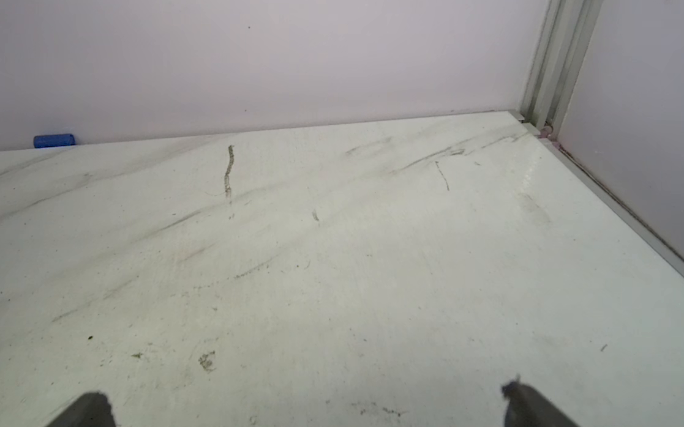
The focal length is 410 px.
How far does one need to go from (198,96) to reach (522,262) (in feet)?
1.021

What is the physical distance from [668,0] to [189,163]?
15.59 inches

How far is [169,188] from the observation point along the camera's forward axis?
0.317 meters

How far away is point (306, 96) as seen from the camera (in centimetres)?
41.2

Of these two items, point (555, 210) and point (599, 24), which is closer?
point (555, 210)

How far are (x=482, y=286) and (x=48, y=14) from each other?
39.4cm

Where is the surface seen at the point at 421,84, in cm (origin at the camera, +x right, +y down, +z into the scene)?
(8.0, -12.9, 43.1)

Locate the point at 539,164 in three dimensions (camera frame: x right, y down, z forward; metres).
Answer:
(0.161, -0.041, 0.358)

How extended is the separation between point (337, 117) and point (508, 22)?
7.44 inches

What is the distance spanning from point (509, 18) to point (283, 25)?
222 mm

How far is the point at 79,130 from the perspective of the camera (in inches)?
15.13

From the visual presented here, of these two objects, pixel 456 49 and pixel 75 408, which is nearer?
pixel 75 408

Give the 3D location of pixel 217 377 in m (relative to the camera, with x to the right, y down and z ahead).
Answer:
(-0.064, 0.076, 0.209)

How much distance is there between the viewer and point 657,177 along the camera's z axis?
361 millimetres

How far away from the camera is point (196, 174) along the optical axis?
33.1cm

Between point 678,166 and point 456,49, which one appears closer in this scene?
point 678,166

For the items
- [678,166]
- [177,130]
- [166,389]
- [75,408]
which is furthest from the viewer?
[177,130]

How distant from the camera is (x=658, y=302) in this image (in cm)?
25.9

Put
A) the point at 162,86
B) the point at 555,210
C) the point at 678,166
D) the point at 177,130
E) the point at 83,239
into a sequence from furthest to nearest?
1. the point at 177,130
2. the point at 162,86
3. the point at 678,166
4. the point at 555,210
5. the point at 83,239

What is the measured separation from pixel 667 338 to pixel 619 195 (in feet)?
0.632

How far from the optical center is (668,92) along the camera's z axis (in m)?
0.340

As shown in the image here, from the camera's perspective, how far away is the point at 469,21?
0.400m

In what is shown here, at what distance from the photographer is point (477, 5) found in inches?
15.46
